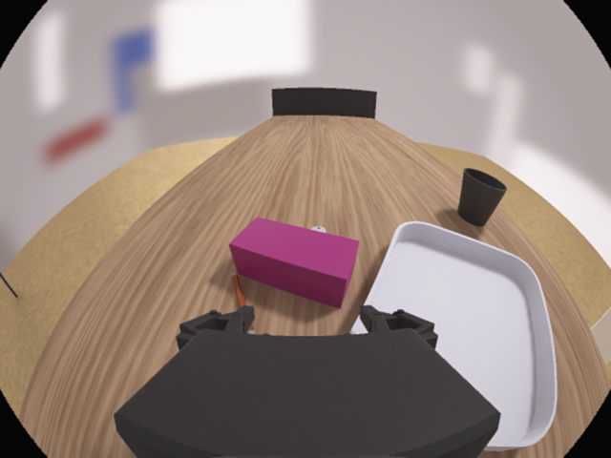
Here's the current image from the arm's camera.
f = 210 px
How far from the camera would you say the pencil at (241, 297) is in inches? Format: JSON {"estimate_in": 7.6}
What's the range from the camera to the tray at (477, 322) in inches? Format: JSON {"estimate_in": 6.1}
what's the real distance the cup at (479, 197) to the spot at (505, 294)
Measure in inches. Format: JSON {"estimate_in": 6.5}
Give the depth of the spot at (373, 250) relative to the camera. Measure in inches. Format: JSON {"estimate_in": 10.0}
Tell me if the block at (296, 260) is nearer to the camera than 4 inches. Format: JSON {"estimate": false}
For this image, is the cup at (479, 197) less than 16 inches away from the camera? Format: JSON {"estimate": true}
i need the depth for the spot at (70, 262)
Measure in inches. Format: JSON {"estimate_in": 42.8}
